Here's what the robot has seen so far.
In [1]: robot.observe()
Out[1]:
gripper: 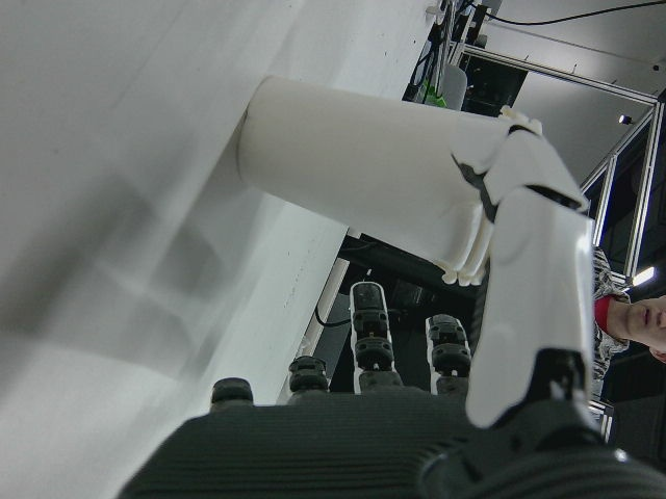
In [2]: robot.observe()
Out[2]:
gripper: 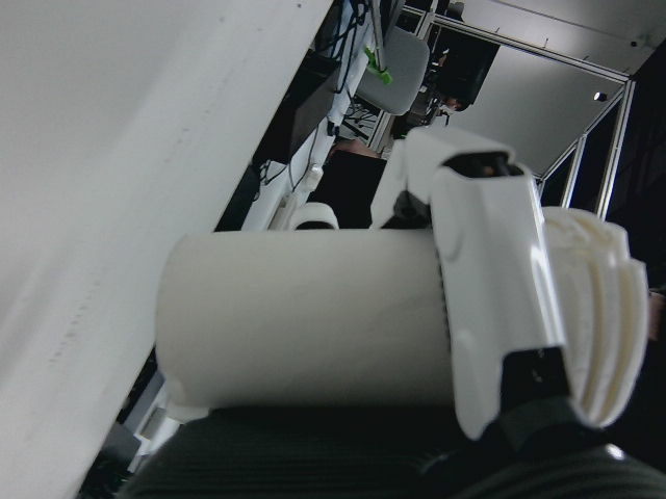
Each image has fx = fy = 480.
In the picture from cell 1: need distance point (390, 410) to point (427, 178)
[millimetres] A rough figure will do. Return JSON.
{"result_mm": 115}
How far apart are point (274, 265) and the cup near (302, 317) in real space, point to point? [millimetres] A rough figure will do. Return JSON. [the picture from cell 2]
{"result_mm": 16}
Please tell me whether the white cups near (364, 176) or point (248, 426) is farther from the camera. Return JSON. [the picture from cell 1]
{"result": "white cups near (364, 176)"}
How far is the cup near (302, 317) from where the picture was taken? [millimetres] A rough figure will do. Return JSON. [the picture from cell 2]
{"result_mm": 116}
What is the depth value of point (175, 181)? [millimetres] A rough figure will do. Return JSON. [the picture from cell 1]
{"result_mm": 175}
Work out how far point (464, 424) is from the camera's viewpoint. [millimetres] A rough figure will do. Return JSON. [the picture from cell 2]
{"result_mm": 99}
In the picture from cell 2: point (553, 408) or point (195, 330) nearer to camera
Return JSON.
{"result": "point (553, 408)"}
